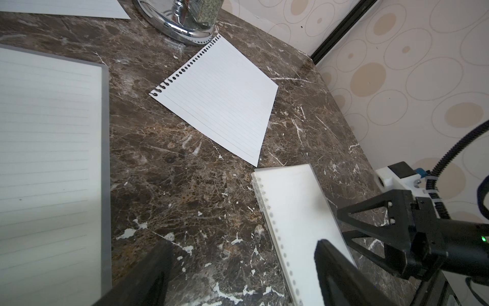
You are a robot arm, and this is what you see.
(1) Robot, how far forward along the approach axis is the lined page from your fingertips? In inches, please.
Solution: 9 inches
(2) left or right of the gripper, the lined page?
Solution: Left
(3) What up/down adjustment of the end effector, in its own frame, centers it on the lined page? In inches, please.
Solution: Up by 1 inch
